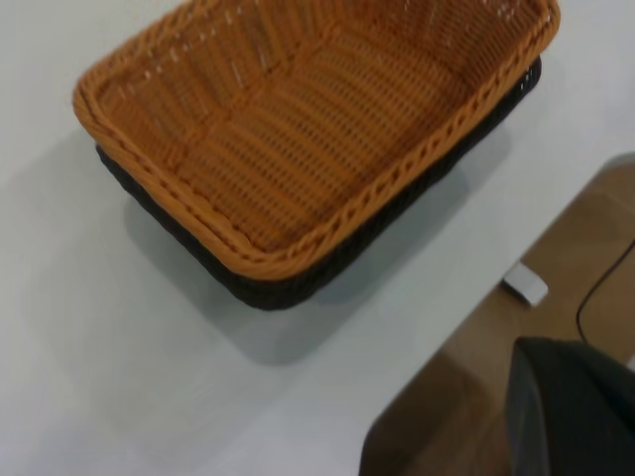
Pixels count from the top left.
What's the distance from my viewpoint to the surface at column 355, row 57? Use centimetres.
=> Somewhere near 52 centimetres.
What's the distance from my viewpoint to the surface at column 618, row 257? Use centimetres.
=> Somewhere near 148 centimetres.
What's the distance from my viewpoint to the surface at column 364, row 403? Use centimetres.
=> Somewhere near 44 centimetres.
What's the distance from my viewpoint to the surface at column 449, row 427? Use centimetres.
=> Somewhere near 128 centimetres.
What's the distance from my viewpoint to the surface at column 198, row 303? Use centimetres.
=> Somewhere near 48 centimetres.
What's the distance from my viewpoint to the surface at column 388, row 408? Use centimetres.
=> Somewhere near 45 centimetres.
